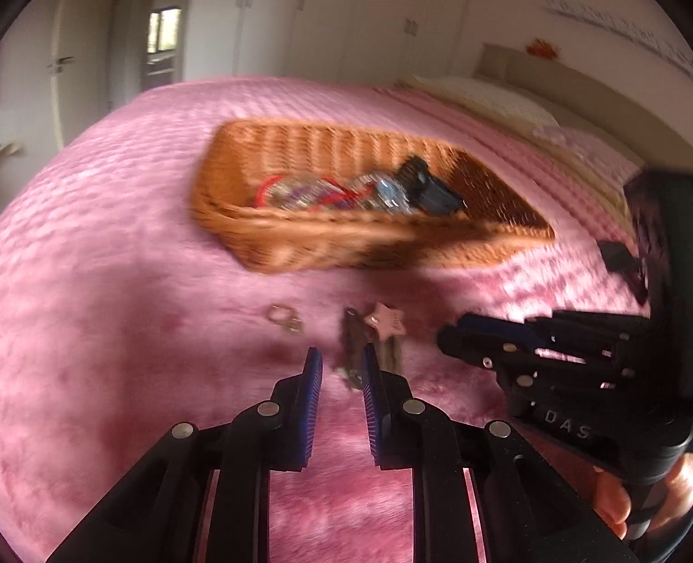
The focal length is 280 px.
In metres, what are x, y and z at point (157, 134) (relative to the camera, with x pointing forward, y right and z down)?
(0.338, -0.309, -0.244)

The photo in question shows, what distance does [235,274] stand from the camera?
172 millimetres

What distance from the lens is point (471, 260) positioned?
0.22 metres

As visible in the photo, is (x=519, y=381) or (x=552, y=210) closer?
(x=519, y=381)

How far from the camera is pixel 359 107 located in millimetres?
662

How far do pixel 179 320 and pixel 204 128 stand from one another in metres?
0.38

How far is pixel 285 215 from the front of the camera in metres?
0.12

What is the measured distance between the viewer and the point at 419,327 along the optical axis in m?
0.17

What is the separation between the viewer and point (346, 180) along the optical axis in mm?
287

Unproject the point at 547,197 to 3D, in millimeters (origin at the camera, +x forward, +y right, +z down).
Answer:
(526, 481, -204)

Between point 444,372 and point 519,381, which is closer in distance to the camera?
point 519,381

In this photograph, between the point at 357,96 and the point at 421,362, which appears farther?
the point at 357,96

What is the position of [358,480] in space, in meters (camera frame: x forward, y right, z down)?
(0.101, 0.006, 0.087)

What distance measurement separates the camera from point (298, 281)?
181 mm

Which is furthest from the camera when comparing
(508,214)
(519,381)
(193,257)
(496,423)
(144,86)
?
(144,86)

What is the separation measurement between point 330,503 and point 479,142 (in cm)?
93.4

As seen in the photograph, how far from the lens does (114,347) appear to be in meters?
0.11

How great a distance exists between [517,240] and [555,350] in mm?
86

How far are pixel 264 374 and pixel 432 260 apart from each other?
14.6 cm

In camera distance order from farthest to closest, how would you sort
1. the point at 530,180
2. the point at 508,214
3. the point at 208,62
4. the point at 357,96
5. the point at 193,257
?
the point at 208,62 → the point at 357,96 → the point at 530,180 → the point at 508,214 → the point at 193,257

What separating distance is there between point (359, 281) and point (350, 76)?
7.028 ft

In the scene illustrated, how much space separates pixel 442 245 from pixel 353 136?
6.55 inches

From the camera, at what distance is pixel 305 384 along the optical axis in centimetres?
9.3
